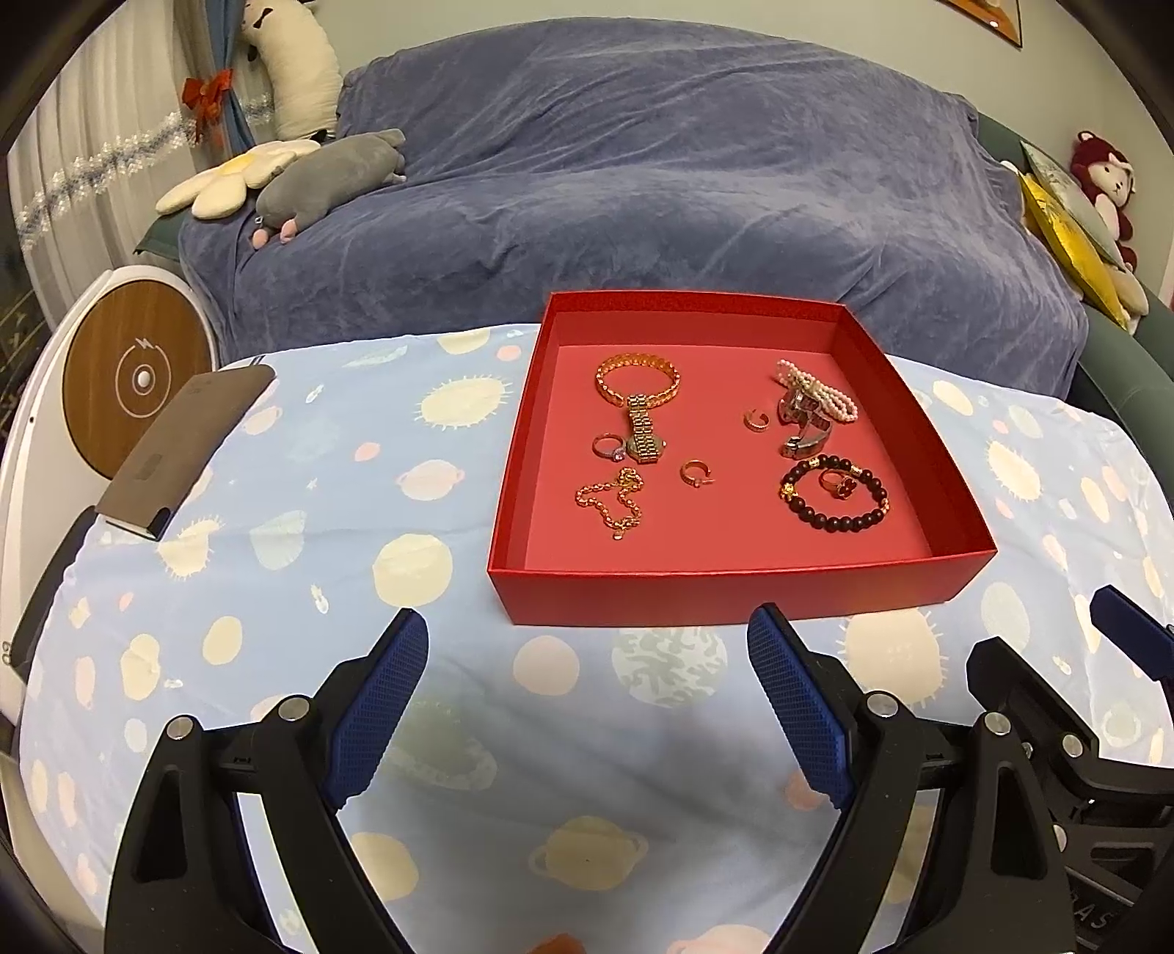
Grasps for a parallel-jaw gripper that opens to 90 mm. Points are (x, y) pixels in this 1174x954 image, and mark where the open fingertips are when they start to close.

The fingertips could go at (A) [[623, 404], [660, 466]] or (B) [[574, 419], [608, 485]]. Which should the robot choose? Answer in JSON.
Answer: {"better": "A", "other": "misses"}

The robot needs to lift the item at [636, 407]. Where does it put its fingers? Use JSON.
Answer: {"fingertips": [[616, 434], [663, 425]]}

